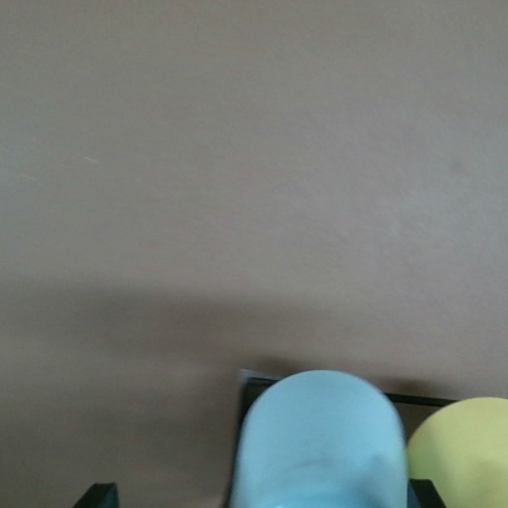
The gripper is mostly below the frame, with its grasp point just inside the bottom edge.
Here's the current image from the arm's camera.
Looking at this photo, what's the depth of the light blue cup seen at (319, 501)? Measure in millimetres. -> 152
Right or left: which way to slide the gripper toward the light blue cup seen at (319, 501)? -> right
